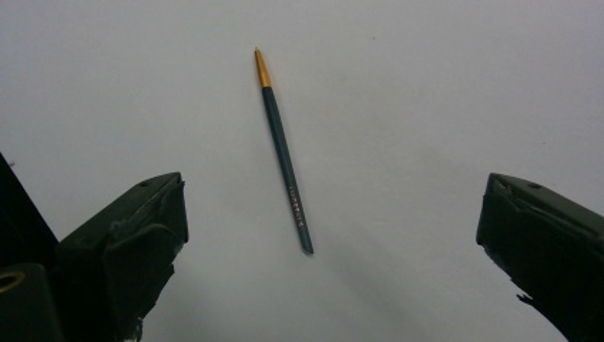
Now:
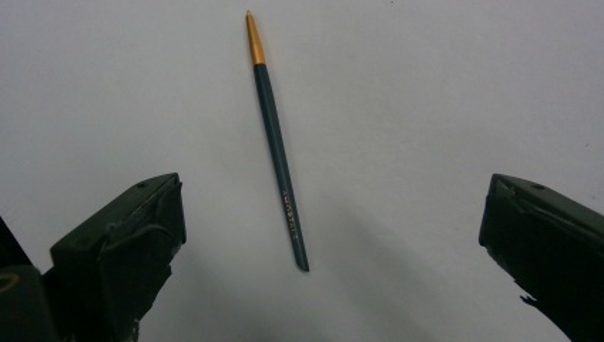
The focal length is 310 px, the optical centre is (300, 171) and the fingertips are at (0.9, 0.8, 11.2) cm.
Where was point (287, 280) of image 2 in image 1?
[293, 261]
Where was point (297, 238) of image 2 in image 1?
[302, 225]
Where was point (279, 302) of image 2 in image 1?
[287, 281]
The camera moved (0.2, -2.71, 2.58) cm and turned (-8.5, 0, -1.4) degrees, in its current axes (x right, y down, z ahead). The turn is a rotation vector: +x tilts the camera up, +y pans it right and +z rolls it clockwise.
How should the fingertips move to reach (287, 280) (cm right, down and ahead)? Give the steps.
Same point in image 1: (293, 261)
Lens distortion: small
Without the rotation = (293, 261) rotated by (8.5, 0, 1.4) degrees = (292, 213)
Parallax in y = 213 − 280 = -67 px
Pixels from centre = 213 − 171 = 42 px
Depth = (focal length × move down − pixels from centre × move ahead) ÷ parallax = (310 × (-2.71) − 42 × 2.58) ÷ (-67) = (-840.1 − 108.36) ÷ (-67) = -948.46 ÷ (-67) = 14.2 cm
Right of the camera = (x − centre x) × depth ÷ focal length = (287 − 300) × 14.2 ÷ 310 = -0.6 cm
Down from the camera = (y − centre y) × depth ÷ focal length = (280 − 171) × 14.2 ÷ 310 = 5.0 cm
Offset = (right, down, depth) − fingertips = (-0.6, 5.0, 14.2) − (0.9, 0.8, 11.2) = (-1.5, 4.2, 3.0) cm
Between the fingers? no
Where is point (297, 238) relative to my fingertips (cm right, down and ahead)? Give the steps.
Same point in image 1: (302, 225)
Lens distortion: small
Without the rotation = (302, 225) rotated by (8.5, 0, 1.4) degrees = (301, 179)
Parallax in y = 179 − 238 = -59 px
Pixels from centre = 179 − 171 = 8 px
Depth = (focal length × move down − pixels from centre × move ahead) ÷ parallax = (310 × (-2.71) − 8 × 2.58) ÷ (-59) = (-840.1 − 20.64) ÷ (-59) = -860.74 ÷ (-59) = 14.6 cm
Right of the camera = (x − centre x) × depth ÷ focal length = (297 − 300) × 14.6 ÷ 310 = -0.1 cm
Down from the camera = (y − centre y) × depth ÷ focal length = (238 − 171) × 14.6 ÷ 310 = 3.2 cm
Offset = (right, down, depth) − fingertips = (-0.1, 3.2, 14.6) − (0.9, 0.8, 11.2) = (-1.0, 2.4, 3.4) cm
Between the fingers? no
